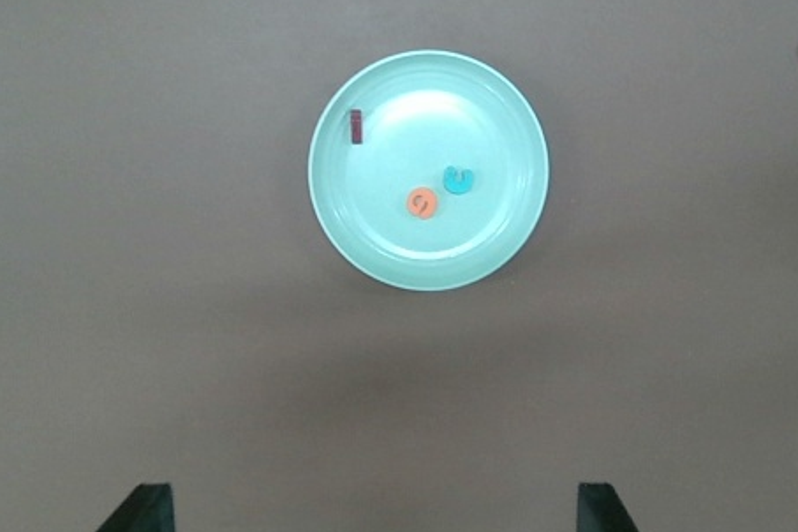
In this wrist-cam shot, is the green plate seen at 437,110 right of the fingers? Answer: yes
How far is it, along the gripper's heading, from the fingertips to the green plate seen at 437,110? Roughly is fine. Answer: around 420 millimetres
